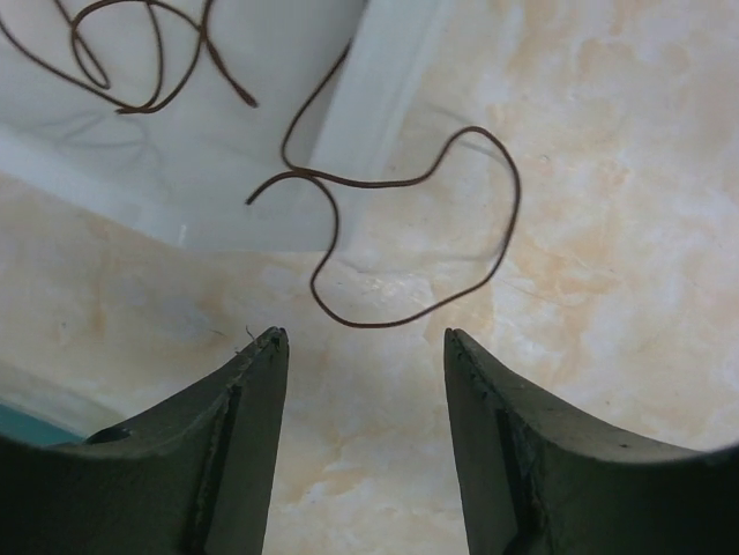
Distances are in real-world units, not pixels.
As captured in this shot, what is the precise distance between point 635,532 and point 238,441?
0.218 ft

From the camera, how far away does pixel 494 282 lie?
20.8 cm

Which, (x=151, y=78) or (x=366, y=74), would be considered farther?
(x=151, y=78)

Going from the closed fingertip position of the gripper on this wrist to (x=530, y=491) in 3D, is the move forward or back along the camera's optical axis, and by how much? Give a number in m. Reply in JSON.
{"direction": "back", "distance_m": 0.079}

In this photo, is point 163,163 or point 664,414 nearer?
point 163,163

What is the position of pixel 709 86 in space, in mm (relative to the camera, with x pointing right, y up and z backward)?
(119, 67, -174)

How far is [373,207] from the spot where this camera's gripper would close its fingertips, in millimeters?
71

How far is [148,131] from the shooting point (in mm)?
195

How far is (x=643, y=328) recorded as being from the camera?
0.688 ft

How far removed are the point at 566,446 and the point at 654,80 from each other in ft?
0.526

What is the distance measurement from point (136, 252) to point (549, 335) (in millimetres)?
184

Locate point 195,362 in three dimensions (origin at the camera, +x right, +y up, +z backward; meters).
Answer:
(-0.083, -0.041, -0.238)

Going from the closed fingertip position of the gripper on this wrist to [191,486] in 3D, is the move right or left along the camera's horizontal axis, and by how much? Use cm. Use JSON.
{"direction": "left", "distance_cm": 2.3}

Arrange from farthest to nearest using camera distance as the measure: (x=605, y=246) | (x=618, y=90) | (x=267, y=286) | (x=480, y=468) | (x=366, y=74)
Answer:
(x=267, y=286)
(x=605, y=246)
(x=618, y=90)
(x=366, y=74)
(x=480, y=468)

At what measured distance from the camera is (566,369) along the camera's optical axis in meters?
0.221

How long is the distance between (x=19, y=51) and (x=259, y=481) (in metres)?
0.188

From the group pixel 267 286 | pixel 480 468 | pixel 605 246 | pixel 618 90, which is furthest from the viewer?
pixel 267 286

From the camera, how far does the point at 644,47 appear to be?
17.1cm

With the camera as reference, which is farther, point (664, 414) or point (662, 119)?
point (664, 414)

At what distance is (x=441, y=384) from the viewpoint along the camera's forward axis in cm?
22.9

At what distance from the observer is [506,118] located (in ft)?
0.604

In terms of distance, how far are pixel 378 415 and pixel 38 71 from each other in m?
0.203

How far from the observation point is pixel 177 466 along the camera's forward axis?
0.063 metres

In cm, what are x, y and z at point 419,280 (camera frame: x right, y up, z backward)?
(2.1, -0.1, -21.1)

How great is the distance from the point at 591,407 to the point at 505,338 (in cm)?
5.4

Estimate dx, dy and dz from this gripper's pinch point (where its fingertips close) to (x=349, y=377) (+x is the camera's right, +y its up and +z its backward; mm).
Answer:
(-8, -27, -83)

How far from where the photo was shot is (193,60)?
0.600 ft
